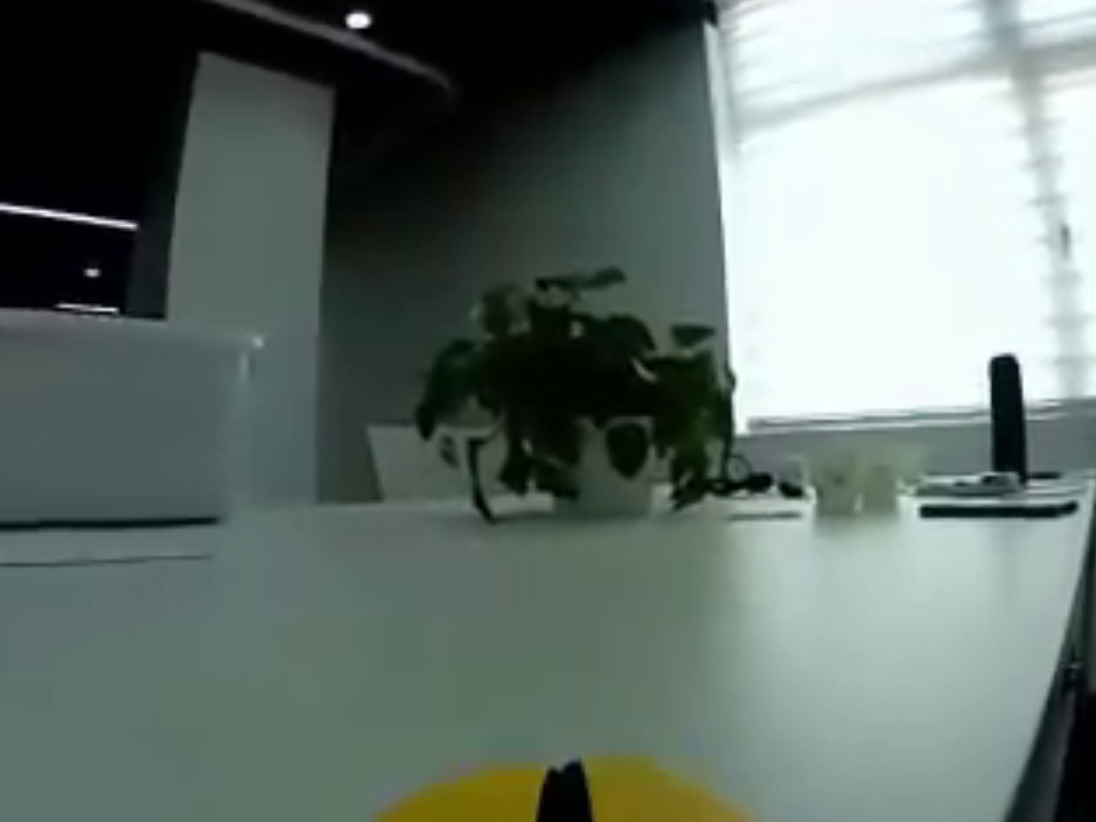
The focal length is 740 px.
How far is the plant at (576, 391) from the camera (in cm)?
94.2
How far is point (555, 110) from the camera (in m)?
3.174
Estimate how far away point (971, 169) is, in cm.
203.2
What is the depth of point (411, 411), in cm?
364.0
